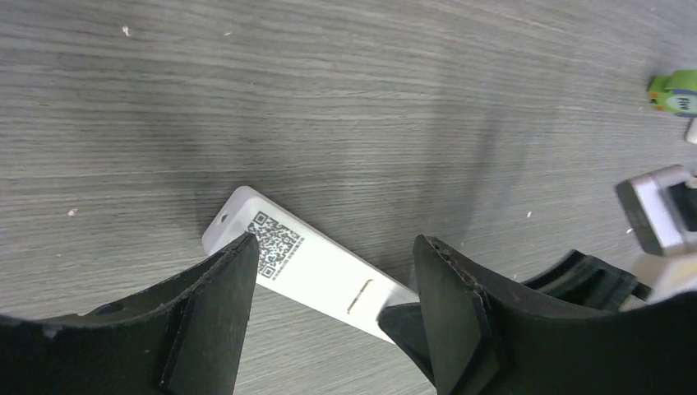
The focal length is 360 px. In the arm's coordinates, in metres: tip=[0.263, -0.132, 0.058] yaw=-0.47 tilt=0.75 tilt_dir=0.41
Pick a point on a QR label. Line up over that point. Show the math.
QR label: at (279, 240)
Spot straight below the gripper: (296, 208)
Gap right in the image ≈ -0.017 m
Gap up in the image ≈ -0.006 m
Image right, in the arm's axes = (cos(yaw), sin(yaw)) = (cos(-0.47), sin(-0.47)) = (0.892, -0.453)
Image up, in the arm's axes = (-sin(yaw), cos(yaw)) = (0.453, 0.892)
Move = gap right × image right + gap up × image up = -0.017 × (0.892, -0.453) + (-0.006) × (0.453, 0.892) = (-0.018, 0.002) m
New position = tip + move = (0.263, -0.132) + (-0.018, 0.002) = (0.245, -0.130) m
Distance to move = √((-0.018)² + 0.002²) = 0.018 m
Lined up before moving (within 0.02 m)? 0.018 < 0.02, so yes
